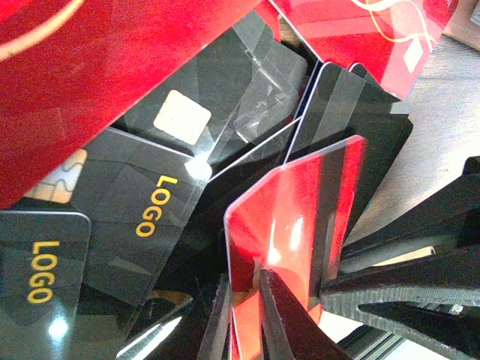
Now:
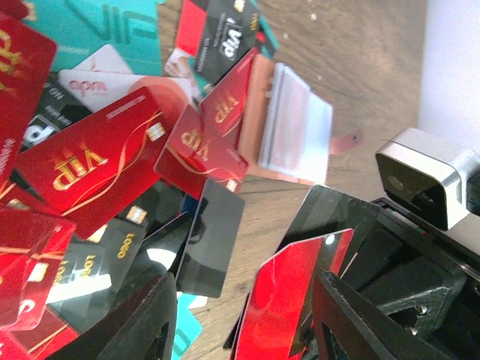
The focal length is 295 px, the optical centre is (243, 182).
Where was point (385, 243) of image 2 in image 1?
out of view
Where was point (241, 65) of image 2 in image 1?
out of view
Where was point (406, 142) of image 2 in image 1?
out of view
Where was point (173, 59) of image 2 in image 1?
out of view
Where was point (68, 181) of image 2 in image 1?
out of view
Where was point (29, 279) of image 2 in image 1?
out of view
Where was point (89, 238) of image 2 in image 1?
[27, 197]
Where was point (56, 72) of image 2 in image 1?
out of view
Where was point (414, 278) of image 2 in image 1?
out of view
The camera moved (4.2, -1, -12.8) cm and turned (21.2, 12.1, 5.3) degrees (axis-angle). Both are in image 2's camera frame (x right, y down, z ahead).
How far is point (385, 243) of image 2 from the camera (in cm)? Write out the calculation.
Match in image 1: out of view, so can't triangulate
Estimated depth: about 17.3 cm
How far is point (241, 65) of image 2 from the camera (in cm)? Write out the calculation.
Match in image 1: out of view, so can't triangulate
Estimated depth: about 24.7 cm
